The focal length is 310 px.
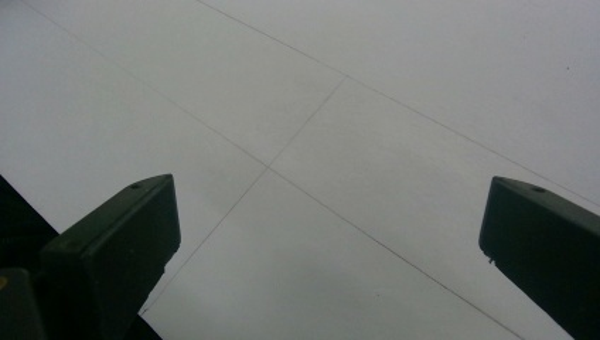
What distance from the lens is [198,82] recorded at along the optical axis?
233 mm

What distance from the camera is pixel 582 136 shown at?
7.81 inches

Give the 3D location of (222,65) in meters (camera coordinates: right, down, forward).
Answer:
(-0.060, -0.081, 0.239)

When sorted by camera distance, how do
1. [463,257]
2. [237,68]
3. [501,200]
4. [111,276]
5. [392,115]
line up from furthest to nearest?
1. [237,68]
2. [392,115]
3. [463,257]
4. [501,200]
5. [111,276]

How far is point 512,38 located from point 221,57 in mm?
228

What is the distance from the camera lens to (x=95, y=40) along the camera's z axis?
0.258m

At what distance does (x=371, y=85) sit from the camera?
224 millimetres

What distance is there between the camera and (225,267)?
0.574ft

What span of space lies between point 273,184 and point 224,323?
0.082m

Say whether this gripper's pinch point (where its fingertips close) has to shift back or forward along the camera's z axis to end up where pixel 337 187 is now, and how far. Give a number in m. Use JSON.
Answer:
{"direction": "forward", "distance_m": 0.080}

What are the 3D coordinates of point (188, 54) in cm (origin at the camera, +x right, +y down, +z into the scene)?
(-8.9, -9.2, 24.6)

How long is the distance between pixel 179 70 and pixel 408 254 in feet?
0.690

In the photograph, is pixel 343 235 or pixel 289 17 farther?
pixel 289 17

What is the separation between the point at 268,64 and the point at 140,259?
19.7 cm

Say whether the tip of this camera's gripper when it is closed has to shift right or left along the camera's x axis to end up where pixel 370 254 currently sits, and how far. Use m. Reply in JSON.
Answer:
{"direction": "right", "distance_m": 0.031}

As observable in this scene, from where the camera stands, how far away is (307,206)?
188mm

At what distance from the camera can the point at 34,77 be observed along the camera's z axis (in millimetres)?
244

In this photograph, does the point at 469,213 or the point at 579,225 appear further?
the point at 469,213

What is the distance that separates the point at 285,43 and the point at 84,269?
22.8 cm

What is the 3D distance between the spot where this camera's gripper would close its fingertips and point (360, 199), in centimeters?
8.1

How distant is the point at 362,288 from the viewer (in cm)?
16.7

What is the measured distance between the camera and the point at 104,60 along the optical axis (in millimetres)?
248

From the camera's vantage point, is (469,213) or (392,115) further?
(392,115)

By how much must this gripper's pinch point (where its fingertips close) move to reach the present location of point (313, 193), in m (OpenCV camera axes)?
(0.000, 0.008, 0.079)

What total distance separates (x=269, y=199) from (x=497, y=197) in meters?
0.128

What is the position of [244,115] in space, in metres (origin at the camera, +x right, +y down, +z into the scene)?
(-0.039, -0.038, 0.218)

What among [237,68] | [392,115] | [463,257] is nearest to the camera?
[463,257]
